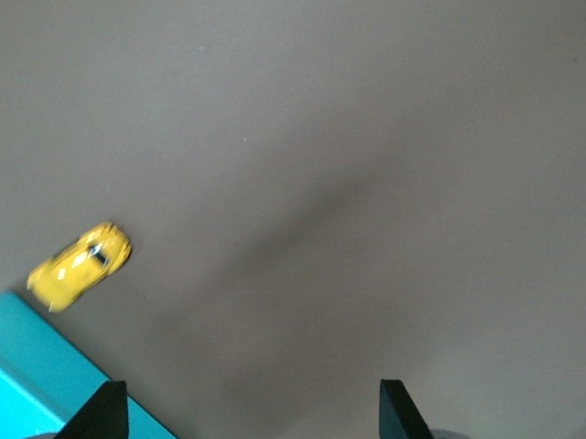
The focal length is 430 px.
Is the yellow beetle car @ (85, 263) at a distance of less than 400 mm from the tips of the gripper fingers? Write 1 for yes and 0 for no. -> 1
